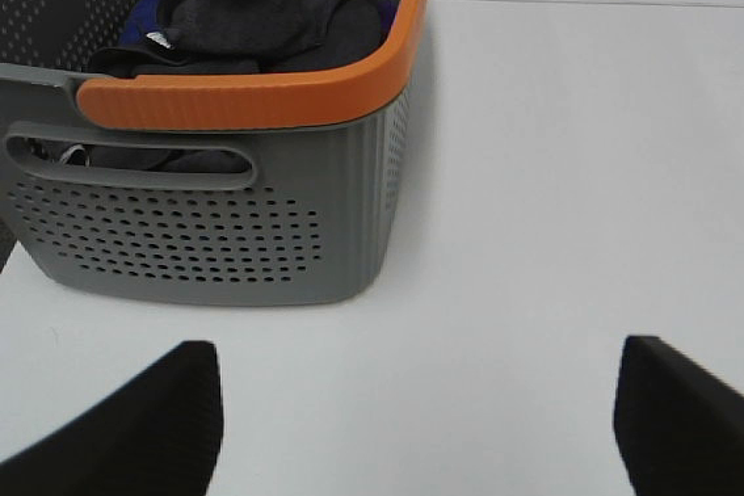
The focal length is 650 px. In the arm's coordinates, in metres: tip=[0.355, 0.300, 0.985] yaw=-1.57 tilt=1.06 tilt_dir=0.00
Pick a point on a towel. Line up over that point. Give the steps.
Towel: at (270, 17)
Where the gripper would land: below the picture
Offset right in the picture ≈ -0.095 m
Offset up in the picture ≈ 0.338 m
Picture right, in the arm's axes = (cos(yaw), sin(yaw)) = (cos(-1.57), sin(-1.57)) = (0.001, -1.000)
Picture up, in the arm's axes = (-sin(yaw), cos(yaw)) = (1.000, 0.001)
Move = offset right * picture right + offset up * picture up = -0.095 * (0.001, -1.000) + 0.338 * (1.000, 0.001) = (0.338, 0.095) m
New position = tip + move = (0.355, 0.300) + (0.338, 0.095) = (0.693, 0.395) m
Length of the move = sqrt(0.338^2 + 0.095^2) = 0.351 m
Already lined up (within 0.02 m)? 0.351 >= 0.02, so no
